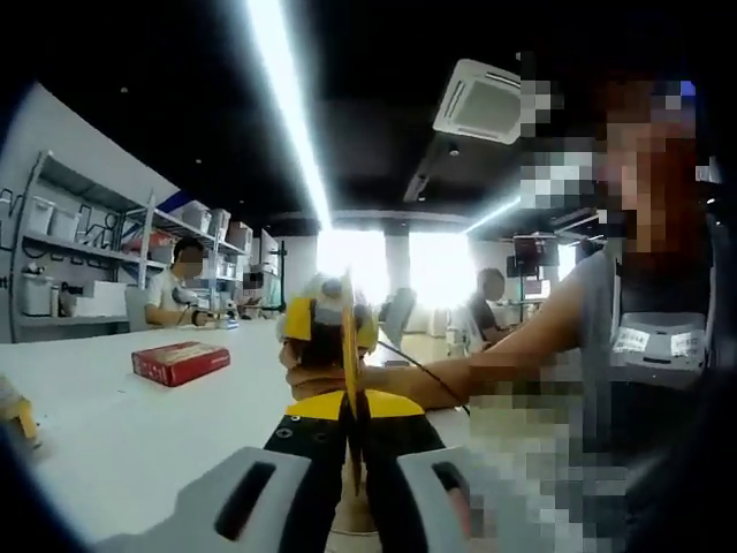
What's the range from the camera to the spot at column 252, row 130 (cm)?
It's roughly 217.5 cm from the lens.
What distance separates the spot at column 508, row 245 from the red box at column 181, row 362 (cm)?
Roughly 601.0 cm in a straight line.
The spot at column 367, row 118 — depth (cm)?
Around 225.5 cm.
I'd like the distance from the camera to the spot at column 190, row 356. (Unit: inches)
Around 17.0 in.
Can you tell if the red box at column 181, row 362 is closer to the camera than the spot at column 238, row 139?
yes
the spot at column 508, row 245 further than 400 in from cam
no
